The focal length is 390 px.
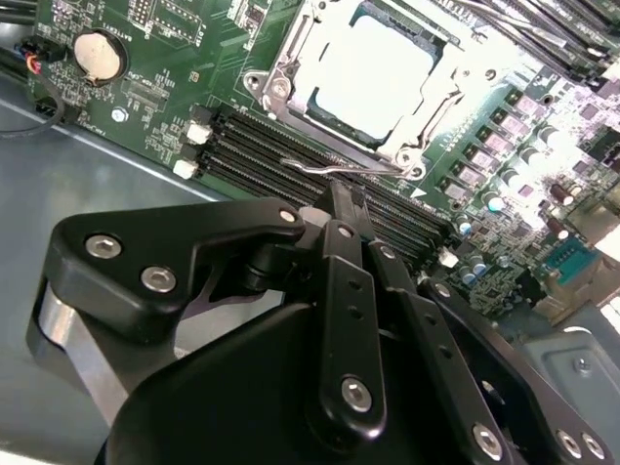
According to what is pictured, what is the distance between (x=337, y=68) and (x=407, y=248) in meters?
0.110

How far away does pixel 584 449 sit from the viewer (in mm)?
79

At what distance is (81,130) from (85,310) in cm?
16.1

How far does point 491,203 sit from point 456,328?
119 millimetres

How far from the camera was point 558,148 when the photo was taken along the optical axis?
7.63 inches

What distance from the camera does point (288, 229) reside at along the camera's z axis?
0.107 meters

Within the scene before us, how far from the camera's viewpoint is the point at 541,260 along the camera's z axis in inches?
9.15

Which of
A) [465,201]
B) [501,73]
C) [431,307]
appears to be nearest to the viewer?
[431,307]

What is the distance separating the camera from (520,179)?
19.5 centimetres

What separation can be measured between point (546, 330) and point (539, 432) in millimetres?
170

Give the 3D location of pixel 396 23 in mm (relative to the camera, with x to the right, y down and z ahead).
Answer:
(37, -88, 162)

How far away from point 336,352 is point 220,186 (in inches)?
6.13

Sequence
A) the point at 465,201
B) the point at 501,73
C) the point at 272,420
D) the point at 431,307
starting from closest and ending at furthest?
the point at 272,420 < the point at 431,307 < the point at 501,73 < the point at 465,201

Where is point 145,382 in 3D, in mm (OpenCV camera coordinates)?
(-25, 23, 59)

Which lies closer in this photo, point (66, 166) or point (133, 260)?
point (133, 260)

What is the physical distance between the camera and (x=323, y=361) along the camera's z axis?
66 mm

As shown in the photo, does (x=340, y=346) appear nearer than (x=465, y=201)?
Yes

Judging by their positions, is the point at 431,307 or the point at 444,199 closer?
the point at 431,307

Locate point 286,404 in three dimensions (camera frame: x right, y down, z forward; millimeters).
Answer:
(-4, 29, 64)

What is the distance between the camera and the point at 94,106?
18.9 cm

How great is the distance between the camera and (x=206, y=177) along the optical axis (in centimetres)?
20.5

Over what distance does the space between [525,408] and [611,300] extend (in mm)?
157

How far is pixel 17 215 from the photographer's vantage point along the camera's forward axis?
217 mm
